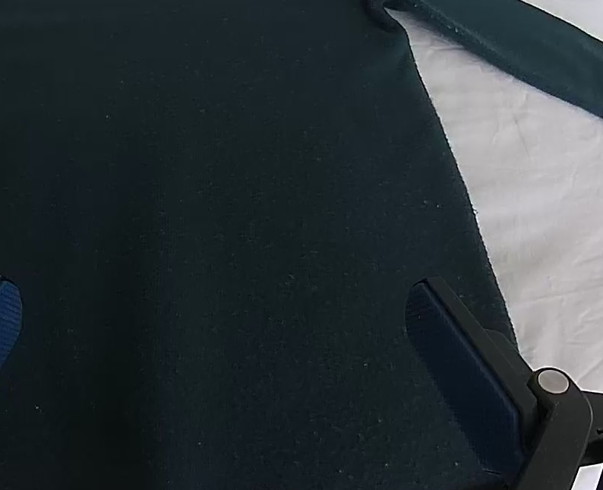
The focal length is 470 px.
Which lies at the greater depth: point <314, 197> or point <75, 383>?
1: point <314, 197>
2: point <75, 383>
1
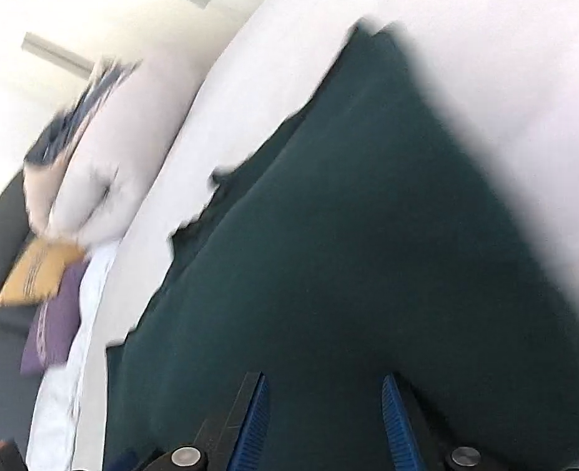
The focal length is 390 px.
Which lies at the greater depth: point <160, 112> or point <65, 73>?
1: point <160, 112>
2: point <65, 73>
2
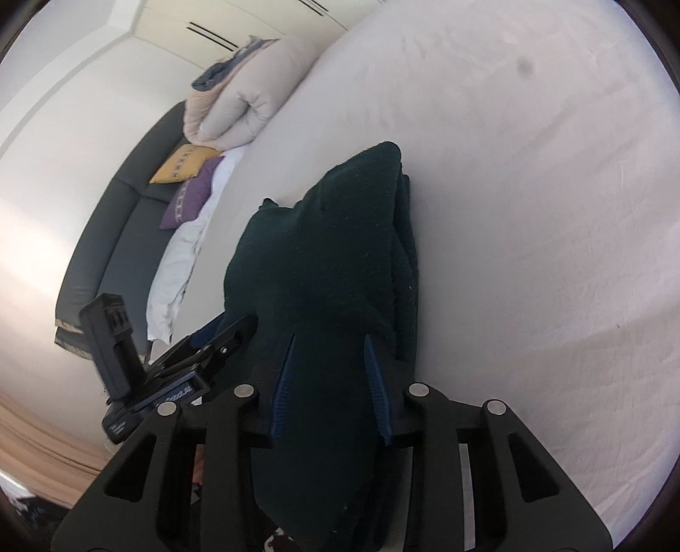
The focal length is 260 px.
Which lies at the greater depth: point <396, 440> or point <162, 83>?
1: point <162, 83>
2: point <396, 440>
1
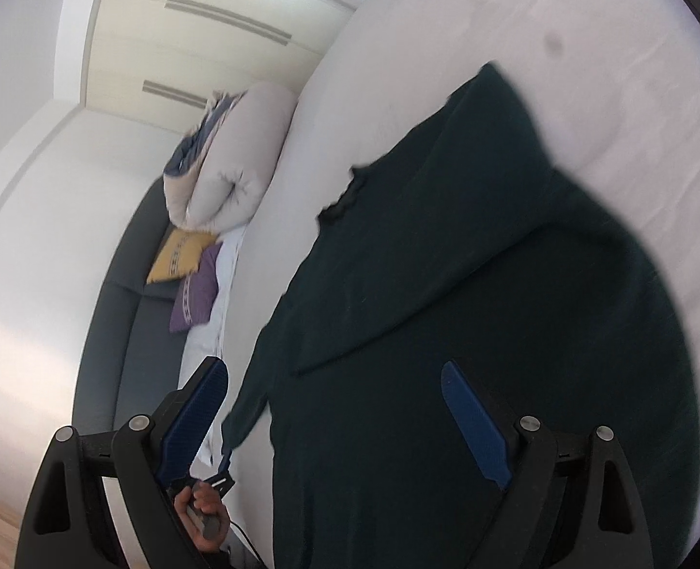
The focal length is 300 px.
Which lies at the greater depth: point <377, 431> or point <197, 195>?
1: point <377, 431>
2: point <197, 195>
2
